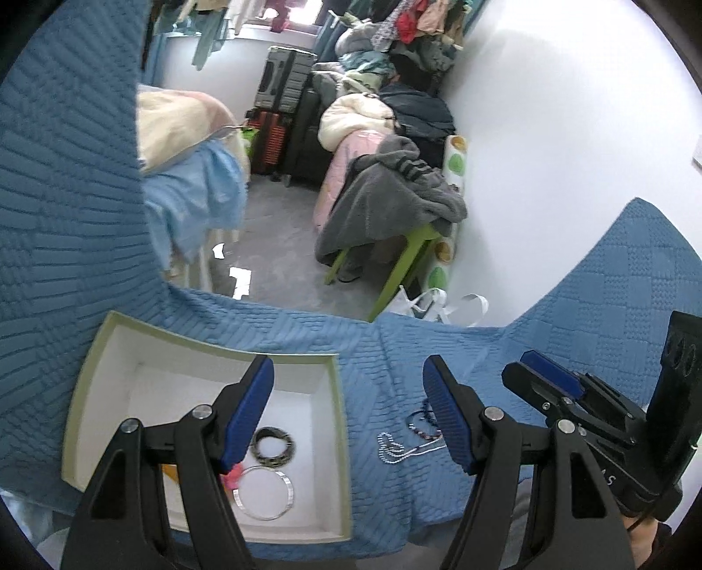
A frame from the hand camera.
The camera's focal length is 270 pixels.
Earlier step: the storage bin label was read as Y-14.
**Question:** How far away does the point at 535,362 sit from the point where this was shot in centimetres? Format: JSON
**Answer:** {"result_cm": 16.0}

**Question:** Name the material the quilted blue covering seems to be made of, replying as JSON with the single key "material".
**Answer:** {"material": "fabric"}

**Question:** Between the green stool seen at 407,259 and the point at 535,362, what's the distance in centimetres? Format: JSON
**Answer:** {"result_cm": 71.7}

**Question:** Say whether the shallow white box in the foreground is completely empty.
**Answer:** No, there are ring-shaped items inside the box.

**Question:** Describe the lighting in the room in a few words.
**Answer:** Bright daylight from a window at the back.

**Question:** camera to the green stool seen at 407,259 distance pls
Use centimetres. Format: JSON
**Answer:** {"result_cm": 85.9}

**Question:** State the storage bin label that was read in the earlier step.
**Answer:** The storage bin label was read as Y-14.

